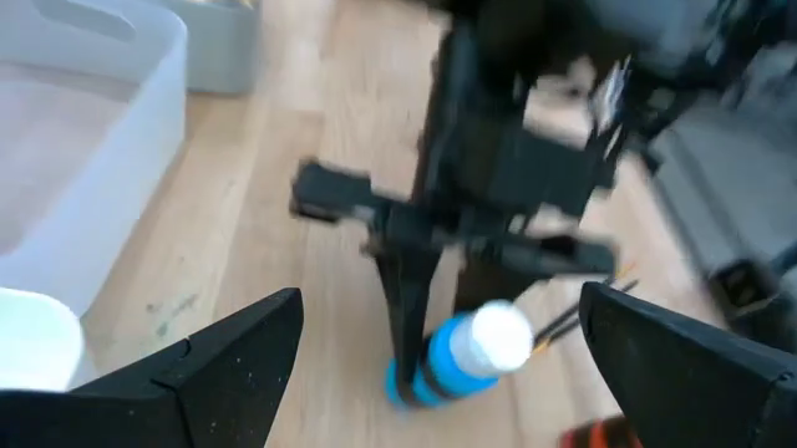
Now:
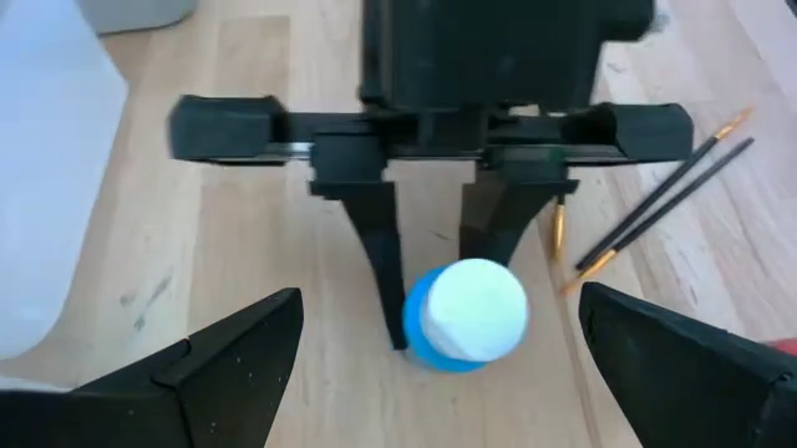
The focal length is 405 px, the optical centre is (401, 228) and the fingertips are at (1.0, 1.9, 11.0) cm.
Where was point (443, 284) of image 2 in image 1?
[480, 317]
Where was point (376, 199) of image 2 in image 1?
[425, 258]
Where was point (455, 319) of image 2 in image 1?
[487, 341]
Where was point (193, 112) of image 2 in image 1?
[317, 174]
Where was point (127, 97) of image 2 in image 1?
[183, 140]
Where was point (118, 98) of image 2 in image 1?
[178, 140]
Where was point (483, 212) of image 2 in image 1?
[480, 287]
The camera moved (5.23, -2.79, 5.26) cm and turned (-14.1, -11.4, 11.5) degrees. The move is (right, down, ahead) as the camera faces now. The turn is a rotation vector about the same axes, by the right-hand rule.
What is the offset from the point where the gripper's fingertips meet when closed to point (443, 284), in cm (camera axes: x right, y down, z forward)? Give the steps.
Match in image 1: (480, 317)
Lens distortion: small
Without the rotation = (480, 317) rotated by (14.1, 11.4, -11.5) degrees = (573, 192)
Parallax in x = 573 - 443 = 130 px
Pixels from centre = 573 - 401 = 172 px
Depth = (focal length * move right - pixels from centre * move ahead) / parallax = (405 * 5.23 - 172 * 5.26) / 130 = (2118.15 - 904.72) / 130 = 1213.43 / 130 = 9.3 cm
Right of the camera = (x - centre x) * depth / focal length = (443 - 401) * 9.3 / 405 = 1.0 cm
Down from the camera = (y - centre y) * depth / focal length = (284 - 228) * 9.3 / 405 = 1.3 cm
Offset = (right, down, depth) - fingertips = (1.0, 1.3, 9.3) - (1.0, 1.9, 11.0) = (0.0, -0.6, -1.7) cm
Would the fingertips close on that exact spot? maybe
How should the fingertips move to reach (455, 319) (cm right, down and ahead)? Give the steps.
Match in image 1: (487, 341)
Lens distortion: small
Without the rotation = (487, 341) rotated by (14.1, 11.4, -11.5) degrees = (584, 215)
Parallax in x = 584 - 455 = 129 px
Pixels from centre = 584 - 401 = 183 px
Depth = (focal length * move right - pixels from centre * move ahead) / parallax = (405 * 5.23 - 183 * 5.26) / 129 = (2118.15 - 962.58) / 129 = 1155.57 / 129 = 9.0 cm
Right of the camera = (x - centre x) * depth / focal length = (455 - 401) * 9.0 / 405 = 1.2 cm
Down from the camera = (y - centre y) * depth / focal length = (319 - 228) * 9.0 / 405 = 2.0 cm
Offset = (right, down, depth) - fingertips = (1.2, 2.0, 9.0) - (1.0, 1.9, 11.0) = (0.2, 0.1, -2.0) cm
Would the fingertips close on that exact spot? yes
